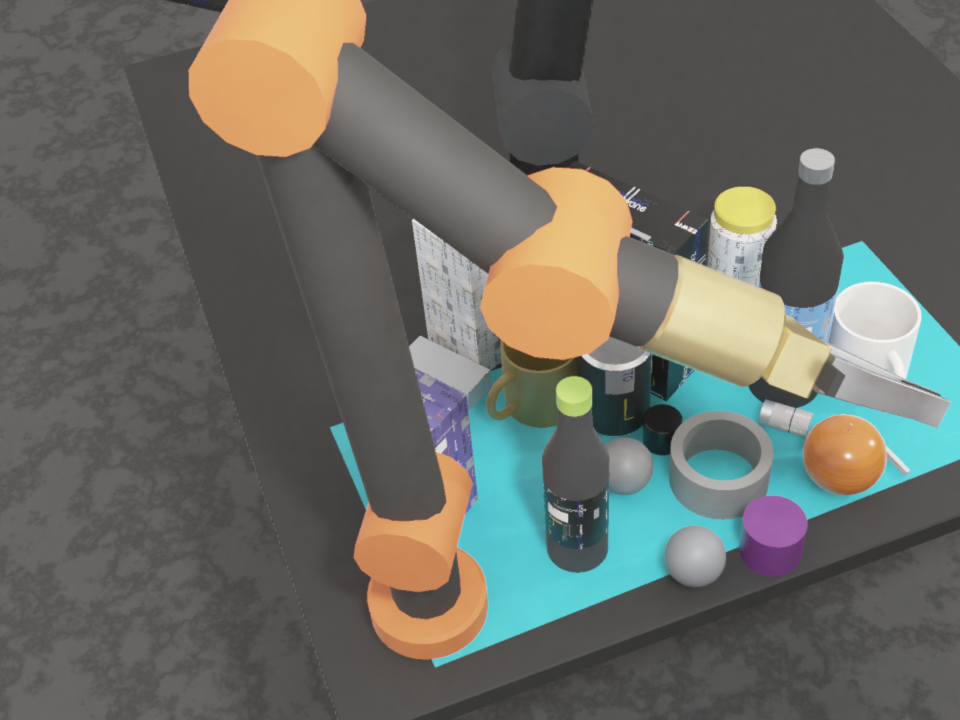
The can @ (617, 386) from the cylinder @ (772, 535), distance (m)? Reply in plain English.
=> The Euclidean distance from the can @ (617, 386) to the cylinder @ (772, 535) measures 0.21 m.
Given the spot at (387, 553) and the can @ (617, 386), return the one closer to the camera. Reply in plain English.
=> Of the spot at (387, 553) and the can @ (617, 386), the shallower in depth is the spot at (387, 553).
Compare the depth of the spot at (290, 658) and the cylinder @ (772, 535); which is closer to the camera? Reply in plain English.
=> In the comparison between the spot at (290, 658) and the cylinder @ (772, 535), the closer to the camera is the cylinder @ (772, 535).
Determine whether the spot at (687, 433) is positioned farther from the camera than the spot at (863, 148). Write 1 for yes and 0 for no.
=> 0
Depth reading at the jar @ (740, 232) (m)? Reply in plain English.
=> In camera coordinates, the jar @ (740, 232) has a depth of 1.39 m.
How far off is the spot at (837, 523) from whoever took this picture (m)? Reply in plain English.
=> The spot at (837, 523) is at a depth of 1.29 m.
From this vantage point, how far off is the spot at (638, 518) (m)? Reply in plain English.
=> The photo places the spot at (638, 518) at a depth of 1.31 m.
